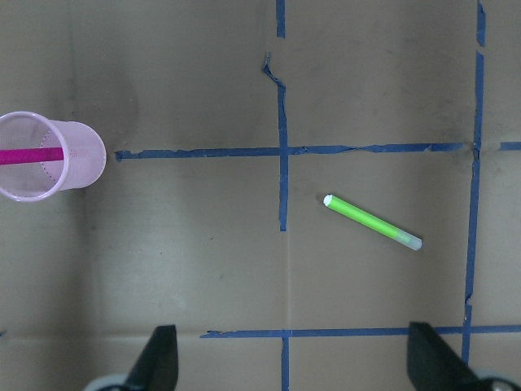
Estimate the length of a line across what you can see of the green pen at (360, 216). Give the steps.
Actual size ~ 13.6 cm
Edge pixels: (324, 198), (421, 246)
Apparent size = sqrt((421 - 324)**2 + (246 - 198)**2) = 108 px
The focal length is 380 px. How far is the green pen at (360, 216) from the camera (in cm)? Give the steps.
Distance = focal length * actual size / apparent size = 380 * 13.6 / 108 = 47.9 cm
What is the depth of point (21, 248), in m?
0.48
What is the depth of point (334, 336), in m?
0.50
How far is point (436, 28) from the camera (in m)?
0.45
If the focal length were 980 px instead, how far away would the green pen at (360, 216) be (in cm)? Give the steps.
Distance = focal length * actual size / apparent size = 980 * 13.6 / 108 = 123.4 cm
